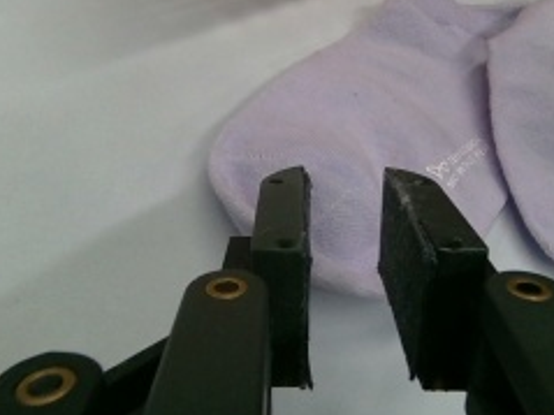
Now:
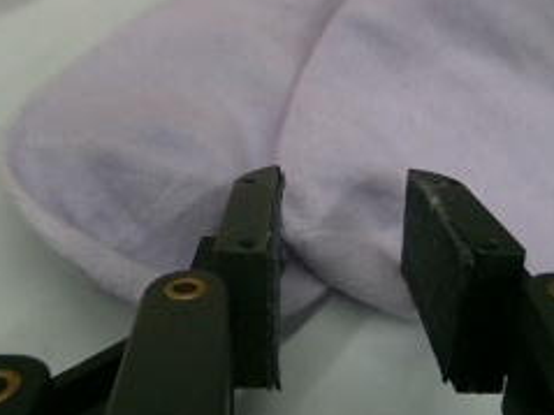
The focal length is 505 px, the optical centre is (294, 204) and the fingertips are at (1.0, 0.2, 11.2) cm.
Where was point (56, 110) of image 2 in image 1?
[248, 134]
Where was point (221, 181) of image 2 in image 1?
[372, 203]
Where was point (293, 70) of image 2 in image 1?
[410, 124]
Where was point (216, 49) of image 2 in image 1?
[353, 101]
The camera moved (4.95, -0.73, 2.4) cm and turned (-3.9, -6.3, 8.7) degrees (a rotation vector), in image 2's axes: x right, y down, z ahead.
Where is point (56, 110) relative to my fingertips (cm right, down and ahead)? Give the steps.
Same point in image 1: (248, 134)
Lens distortion: small
Without the rotation = (248, 134) rotated by (3.9, 6.3, -8.7) degrees = (291, 103)
Parallax in x = 291 − 56 = 235 px
Pixels from centre = 291 − 294 = -3 px
Depth = (focal length × move right − pixels from centre × move ahead) / parallax = (505 × 4.95 − (-3) × 2.4) / 235 = (2499.75 − (-7.2)) / 235 = 2506.95 / 235 = 10.7 cm
Right of the camera = (x − centre x) × depth / focal length = (56 − 294) × 10.7 / 505 = -5.0 cm
Down from the camera = (y − centre y) × depth / focal length = (110 − 204) × 10.7 / 505 = -2.0 cm
From the fingertips = (right, down, depth) − fingertips = (-5.0, -2.0, 10.7) − (1.0, 0.2, 11.2) = (-6.0, -2.2, -0.5) cm
Between the fingers? no
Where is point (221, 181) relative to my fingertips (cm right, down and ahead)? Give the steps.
Same point in image 1: (372, 203)
Lens distortion: small
Without the rotation = (372, 203) rotated by (3.9, 6.3, -8.7) degrees = (426, 152)
Parallax in x = 426 − 221 = 205 px
Pixels from centre = 426 − 294 = 132 px
Depth = (focal length × move right − pixels from centre × move ahead) / parallax = (505 × 4.95 − 132 × 2.4) / 205 = (2499.75 − 316.8) / 205 = 2182.95 / 205 = 10.6 cm
Right of the camera = (x − centre x) × depth / focal length = (221 − 294) × 10.6 / 505 = -1.5 cm
Down from the camera = (y − centre y) × depth / focal length = (181 − 204) × 10.6 / 505 = -0.5 cm
From the fingertips = (right, down, depth) − fingertips = (-1.5, -0.5, 10.6) − (1.0, 0.2, 11.2) = (-2.5, -0.7, -0.6) cm
Between the fingers? maybe
